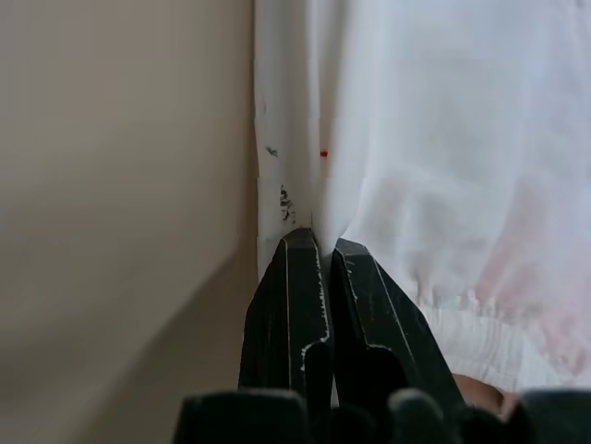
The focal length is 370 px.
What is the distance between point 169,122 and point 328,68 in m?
0.042

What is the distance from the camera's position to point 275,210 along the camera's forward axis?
93 mm

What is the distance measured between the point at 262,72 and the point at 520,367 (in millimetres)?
131

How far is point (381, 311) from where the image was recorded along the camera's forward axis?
64mm

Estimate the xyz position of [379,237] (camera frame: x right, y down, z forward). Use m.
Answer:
(0.026, 0.005, 0.107)

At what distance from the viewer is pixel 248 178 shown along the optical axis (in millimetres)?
100

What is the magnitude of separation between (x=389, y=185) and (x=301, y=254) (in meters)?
0.044

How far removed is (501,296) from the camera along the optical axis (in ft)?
0.418

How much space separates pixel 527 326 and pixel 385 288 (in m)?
0.098

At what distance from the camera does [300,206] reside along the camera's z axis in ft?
0.299

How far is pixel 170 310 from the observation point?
94 millimetres

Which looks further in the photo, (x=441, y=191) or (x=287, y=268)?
(x=441, y=191)

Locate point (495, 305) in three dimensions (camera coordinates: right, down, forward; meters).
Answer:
(0.072, 0.029, 0.126)

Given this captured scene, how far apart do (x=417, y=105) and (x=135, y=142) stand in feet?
0.270

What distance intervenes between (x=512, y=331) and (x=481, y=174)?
0.057 meters

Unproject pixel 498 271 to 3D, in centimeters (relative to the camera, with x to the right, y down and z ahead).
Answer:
(7.3, 1.8, 12.8)

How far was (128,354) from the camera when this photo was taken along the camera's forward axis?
0.294 ft

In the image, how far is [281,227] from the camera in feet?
0.304

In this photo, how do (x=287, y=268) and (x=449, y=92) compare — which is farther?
(x=449, y=92)

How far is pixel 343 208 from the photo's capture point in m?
0.092

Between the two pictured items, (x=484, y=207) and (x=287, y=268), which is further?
(x=484, y=207)
